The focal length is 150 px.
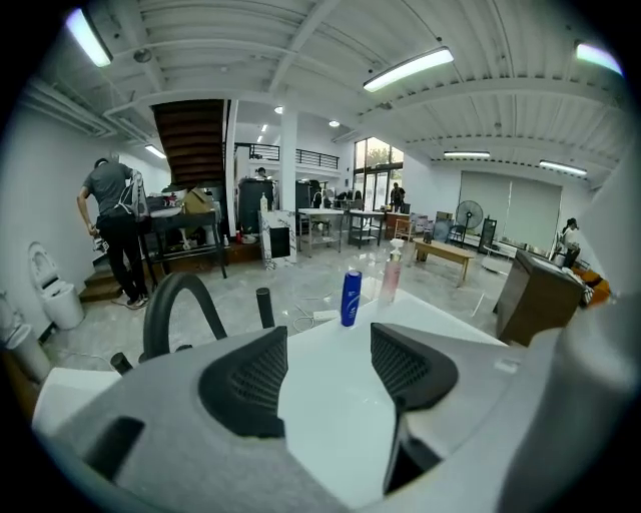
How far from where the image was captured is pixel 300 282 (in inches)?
72.86

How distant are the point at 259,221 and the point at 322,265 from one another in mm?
1155

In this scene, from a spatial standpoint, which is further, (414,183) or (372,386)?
(414,183)

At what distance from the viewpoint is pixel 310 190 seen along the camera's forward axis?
3.08 m

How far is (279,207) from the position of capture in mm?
2508

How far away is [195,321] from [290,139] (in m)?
2.82

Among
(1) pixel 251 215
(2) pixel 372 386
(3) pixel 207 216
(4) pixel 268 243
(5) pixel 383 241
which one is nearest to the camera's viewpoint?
(2) pixel 372 386

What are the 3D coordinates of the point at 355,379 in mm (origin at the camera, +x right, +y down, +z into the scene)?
(71, 313, 309)

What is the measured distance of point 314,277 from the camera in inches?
78.96

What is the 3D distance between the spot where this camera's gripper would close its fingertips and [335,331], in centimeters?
37.7

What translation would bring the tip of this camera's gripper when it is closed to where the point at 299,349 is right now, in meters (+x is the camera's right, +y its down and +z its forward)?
(-0.080, 0.208, 0.260)

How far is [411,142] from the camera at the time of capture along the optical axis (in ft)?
11.28

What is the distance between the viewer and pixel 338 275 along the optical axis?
6.848 feet

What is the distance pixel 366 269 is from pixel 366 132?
3.11 m

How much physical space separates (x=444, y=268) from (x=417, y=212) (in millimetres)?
3905

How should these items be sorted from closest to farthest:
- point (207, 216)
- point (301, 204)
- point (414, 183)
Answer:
point (207, 216) → point (301, 204) → point (414, 183)

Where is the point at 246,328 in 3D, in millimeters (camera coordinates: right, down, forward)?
(-655, 615, 1088)

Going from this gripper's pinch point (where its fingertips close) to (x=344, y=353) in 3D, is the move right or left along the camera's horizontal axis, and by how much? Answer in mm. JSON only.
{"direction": "right", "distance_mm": 42}

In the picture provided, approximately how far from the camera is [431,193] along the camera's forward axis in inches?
193.70

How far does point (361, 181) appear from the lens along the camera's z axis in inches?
241.90

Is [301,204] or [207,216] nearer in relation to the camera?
[207,216]

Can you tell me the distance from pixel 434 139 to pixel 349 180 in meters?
3.84

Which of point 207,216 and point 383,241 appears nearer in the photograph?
point 207,216

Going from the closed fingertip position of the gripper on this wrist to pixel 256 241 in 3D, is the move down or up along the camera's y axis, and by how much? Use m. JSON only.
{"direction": "up", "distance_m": 0.246}

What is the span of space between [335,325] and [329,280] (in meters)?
1.49

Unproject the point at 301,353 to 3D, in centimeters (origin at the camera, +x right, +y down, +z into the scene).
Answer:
(-6.6, 27.0, 36.3)

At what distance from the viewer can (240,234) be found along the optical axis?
89.57 inches
